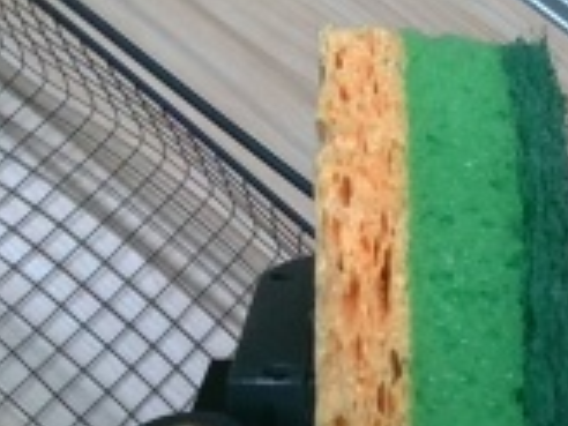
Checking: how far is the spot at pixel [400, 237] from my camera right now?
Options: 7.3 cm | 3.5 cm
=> 7.3 cm
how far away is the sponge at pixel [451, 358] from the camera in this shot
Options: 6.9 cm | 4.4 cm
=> 6.9 cm
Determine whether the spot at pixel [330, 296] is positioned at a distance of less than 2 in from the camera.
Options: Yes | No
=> No
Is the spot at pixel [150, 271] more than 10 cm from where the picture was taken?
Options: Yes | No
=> Yes
